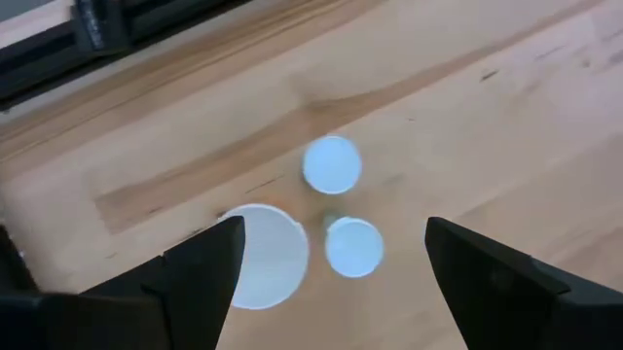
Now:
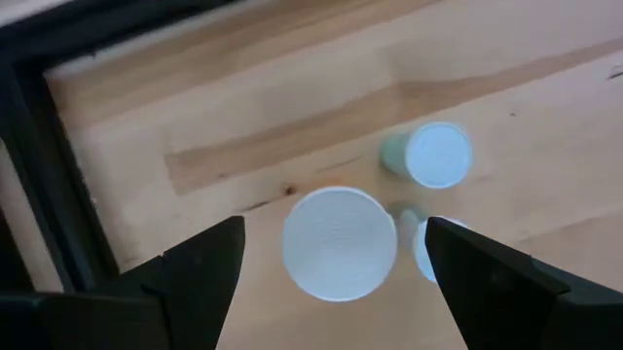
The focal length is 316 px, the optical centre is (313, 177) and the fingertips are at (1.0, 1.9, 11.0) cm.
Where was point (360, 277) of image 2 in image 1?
[279, 282]
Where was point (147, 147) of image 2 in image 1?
[75, 192]
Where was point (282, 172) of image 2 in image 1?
[210, 199]
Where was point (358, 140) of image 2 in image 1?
[278, 160]
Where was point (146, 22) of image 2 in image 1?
[54, 77]
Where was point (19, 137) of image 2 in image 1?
out of view
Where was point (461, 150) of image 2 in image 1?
[351, 158]
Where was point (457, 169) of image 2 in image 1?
[350, 175]
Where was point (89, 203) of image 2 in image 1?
[18, 259]
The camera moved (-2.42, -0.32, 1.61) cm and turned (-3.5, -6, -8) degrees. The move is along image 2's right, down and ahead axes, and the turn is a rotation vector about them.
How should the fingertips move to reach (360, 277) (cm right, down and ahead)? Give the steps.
Match in image 1: (279, 282)
Lens distortion: small
Without the rotation = (279, 282) rotated by (3.5, 6, 8) degrees = (300, 257)
Shift in x = 300 − 360 = -60 px
Pixels from centre = 300 − 313 = -13 px
Depth = (focal length × move right − pixels from centre × move ahead) ÷ shift = (316 × (-2.42) − (-13) × 1.61) ÷ (-60) = (-764.72 − (-20.93)) ÷ (-60) = -743.79 ÷ (-60) = 12.4 cm
Right of the camera = (x − centre x) × depth ÷ focal length = (360 − 313) × 12.4 ÷ 316 = 1.8 cm
Down from the camera = (y − centre y) × depth ÷ focal length = (277 − 177) × 12.4 ÷ 316 = 3.9 cm
Offset = (right, down, depth) − fingertips = (1.8, 3.9, 12.4) − (1.0, 1.9, 11.0) = (0.8, 2.0, 1.4) cm
Between the fingers? no
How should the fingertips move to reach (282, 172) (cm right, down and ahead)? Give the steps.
Match in image 1: (210, 199)
Lens distortion: small
Without the rotation = (210, 199) rotated by (3.5, 6, 8) degrees = (245, 168)
Shift in x = 245 − 282 = -37 px
Pixels from centre = 245 − 313 = -68 px
Depth = (focal length × move right − pixels from centre × move ahead) ÷ shift = (316 × (-2.42) − (-68) × 1.61) ÷ (-37) = (-764.72 − (-109.48)) ÷ (-37) = -655.24 ÷ (-37) = 17.7 cm
Right of the camera = (x − centre x) × depth ÷ focal length = (282 − 313) × 17.7 ÷ 316 = -1.7 cm
Down from the camera = (y − centre y) × depth ÷ focal length = (172 − 177) × 17.7 ÷ 316 = -0.3 cm
Offset = (right, down, depth) − fingertips = (-1.7, -0.3, 17.7) − (1.0, 1.9, 11.0) = (-2.7, -2.2, 6.7) cm
Between the fingers? no
